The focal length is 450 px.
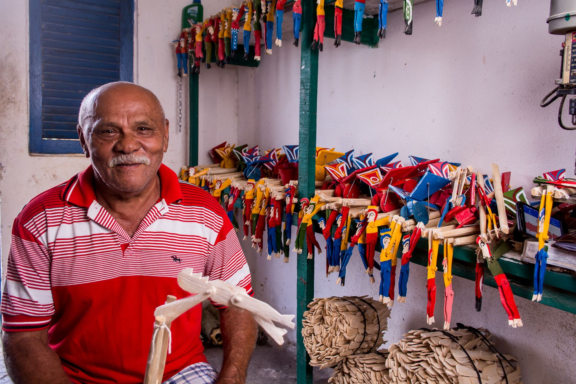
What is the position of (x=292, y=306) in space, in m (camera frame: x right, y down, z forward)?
(0.04, 0.95, 3.75)

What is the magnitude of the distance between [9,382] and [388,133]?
3.05m

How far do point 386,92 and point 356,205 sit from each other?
3.15 ft

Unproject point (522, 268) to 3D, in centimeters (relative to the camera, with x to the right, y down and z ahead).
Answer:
(79, 26, 152)

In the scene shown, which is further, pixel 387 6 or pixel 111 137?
pixel 387 6

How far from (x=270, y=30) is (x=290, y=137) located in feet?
4.10

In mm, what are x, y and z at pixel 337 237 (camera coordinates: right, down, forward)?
(233, 214, 2143)

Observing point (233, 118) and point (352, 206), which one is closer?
point (352, 206)

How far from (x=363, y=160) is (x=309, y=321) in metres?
0.94

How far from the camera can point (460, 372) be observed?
1.77 meters

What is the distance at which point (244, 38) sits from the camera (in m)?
2.78

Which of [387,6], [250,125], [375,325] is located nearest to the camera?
[387,6]

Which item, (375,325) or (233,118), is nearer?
(375,325)

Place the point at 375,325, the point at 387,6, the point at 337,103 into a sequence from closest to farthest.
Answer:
the point at 387,6 → the point at 375,325 → the point at 337,103

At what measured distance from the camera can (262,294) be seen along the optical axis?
4.20 m

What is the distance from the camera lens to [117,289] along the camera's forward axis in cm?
148

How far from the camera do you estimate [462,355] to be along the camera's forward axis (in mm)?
1848

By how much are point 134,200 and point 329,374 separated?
2.21 meters

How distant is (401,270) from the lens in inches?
73.5

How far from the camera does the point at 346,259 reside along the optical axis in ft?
6.91

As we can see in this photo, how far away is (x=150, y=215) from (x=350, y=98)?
1851 millimetres

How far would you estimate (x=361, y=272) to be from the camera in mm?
3008

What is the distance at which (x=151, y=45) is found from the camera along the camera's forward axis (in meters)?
3.84
